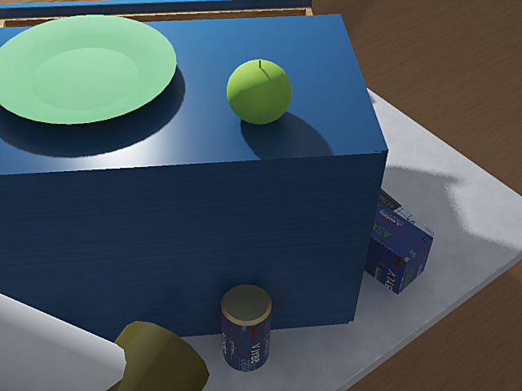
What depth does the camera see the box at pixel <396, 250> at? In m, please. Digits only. 1.028
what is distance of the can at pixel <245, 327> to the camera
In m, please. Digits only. 0.889
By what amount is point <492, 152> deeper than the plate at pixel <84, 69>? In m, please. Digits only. 1.515
